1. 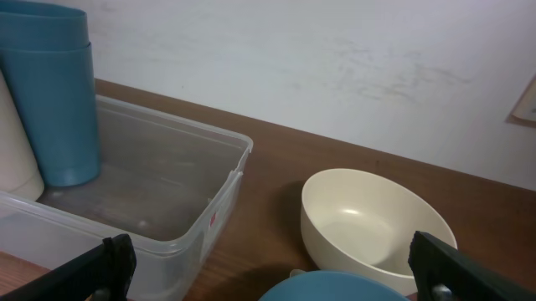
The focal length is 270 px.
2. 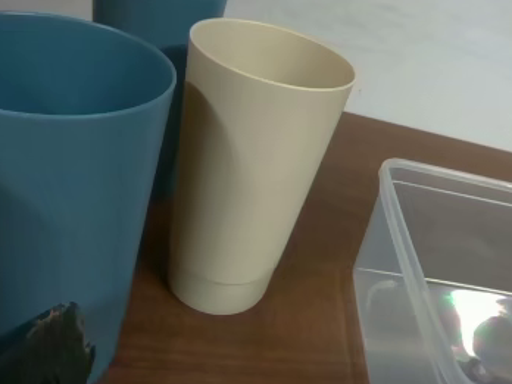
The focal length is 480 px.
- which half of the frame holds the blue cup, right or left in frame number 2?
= left
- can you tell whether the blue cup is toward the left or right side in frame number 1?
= left
